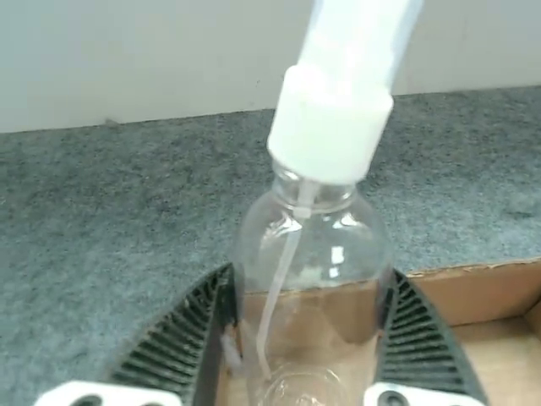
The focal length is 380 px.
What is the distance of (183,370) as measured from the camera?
0.078m

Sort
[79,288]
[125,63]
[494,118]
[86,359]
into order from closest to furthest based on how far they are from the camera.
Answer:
[86,359] < [79,288] < [125,63] < [494,118]

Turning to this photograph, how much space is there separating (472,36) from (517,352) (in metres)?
0.224

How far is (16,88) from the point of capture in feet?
0.837

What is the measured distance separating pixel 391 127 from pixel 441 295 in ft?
0.486

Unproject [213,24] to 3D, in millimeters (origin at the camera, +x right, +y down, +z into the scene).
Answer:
(-43, -115, 246)

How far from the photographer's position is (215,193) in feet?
0.764

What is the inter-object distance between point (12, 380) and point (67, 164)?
0.136 metres

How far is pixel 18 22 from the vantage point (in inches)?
8.87

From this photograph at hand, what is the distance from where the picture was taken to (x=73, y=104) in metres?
0.270

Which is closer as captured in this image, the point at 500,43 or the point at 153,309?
the point at 153,309

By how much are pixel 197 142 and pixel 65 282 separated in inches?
4.72

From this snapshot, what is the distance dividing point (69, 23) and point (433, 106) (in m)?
0.254

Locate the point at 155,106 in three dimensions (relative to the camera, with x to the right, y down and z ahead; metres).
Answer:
(-0.092, -0.071, 0.282)

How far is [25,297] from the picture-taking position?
0.614ft

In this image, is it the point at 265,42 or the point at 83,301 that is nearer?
the point at 83,301

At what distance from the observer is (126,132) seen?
27.1 centimetres

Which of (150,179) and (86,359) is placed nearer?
(86,359)

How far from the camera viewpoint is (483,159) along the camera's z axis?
25.3cm

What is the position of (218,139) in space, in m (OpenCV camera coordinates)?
(-0.043, -0.045, 0.266)

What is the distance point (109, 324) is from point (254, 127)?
6.29 inches

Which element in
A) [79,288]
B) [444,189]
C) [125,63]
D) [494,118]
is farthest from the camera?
[494,118]

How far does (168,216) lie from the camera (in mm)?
221
